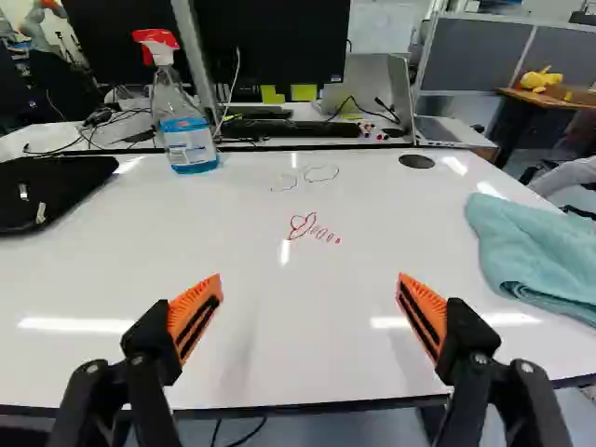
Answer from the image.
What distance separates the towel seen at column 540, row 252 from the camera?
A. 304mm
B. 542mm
A
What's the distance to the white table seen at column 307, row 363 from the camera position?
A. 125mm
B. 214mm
B
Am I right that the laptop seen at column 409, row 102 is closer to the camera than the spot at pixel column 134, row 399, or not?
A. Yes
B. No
B
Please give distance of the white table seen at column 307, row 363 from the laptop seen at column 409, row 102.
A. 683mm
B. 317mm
A
